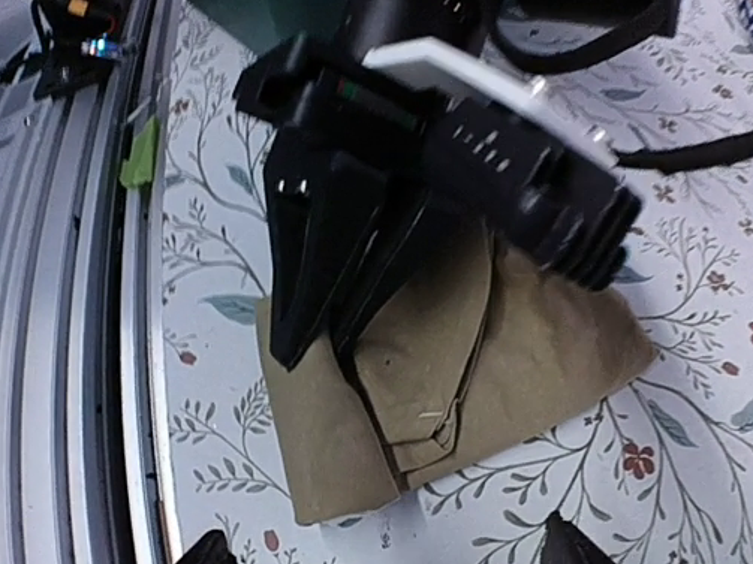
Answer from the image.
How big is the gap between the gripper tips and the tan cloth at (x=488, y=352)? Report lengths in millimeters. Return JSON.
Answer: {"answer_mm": 113}
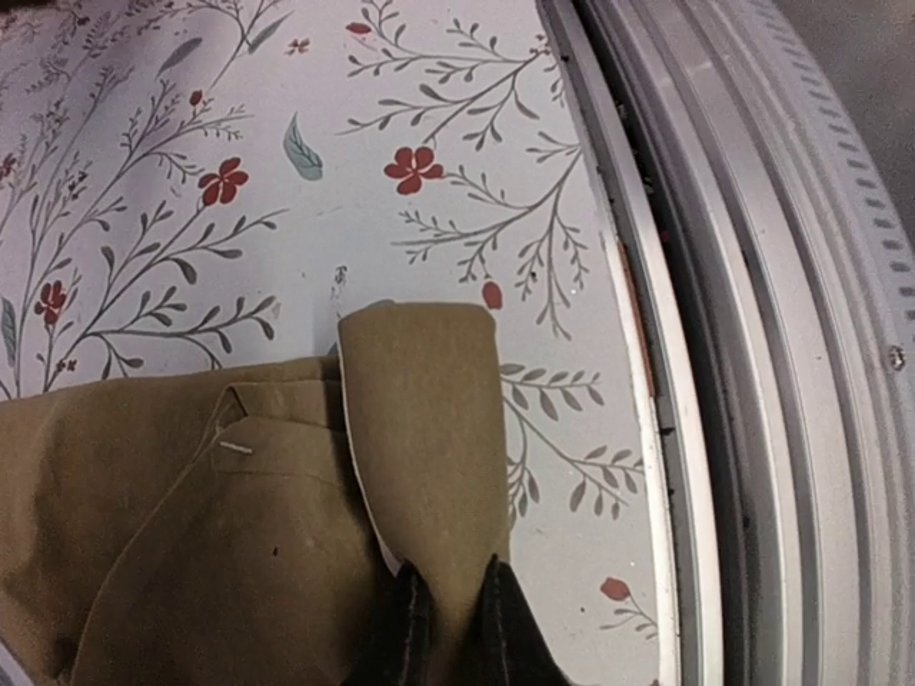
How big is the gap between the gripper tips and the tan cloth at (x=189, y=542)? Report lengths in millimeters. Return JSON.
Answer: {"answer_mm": 64}
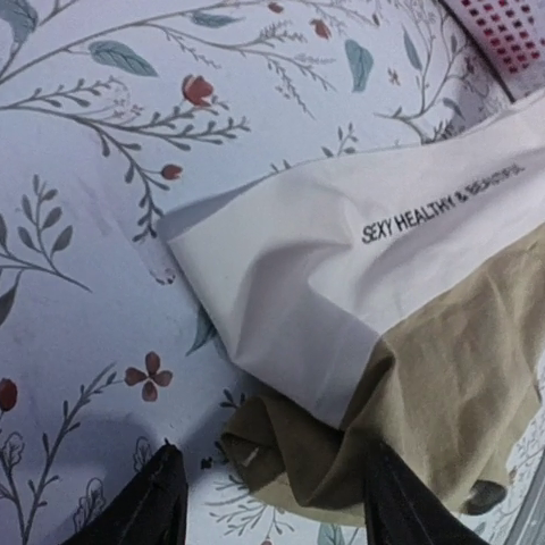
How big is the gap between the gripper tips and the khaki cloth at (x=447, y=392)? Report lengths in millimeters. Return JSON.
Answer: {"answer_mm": 74}
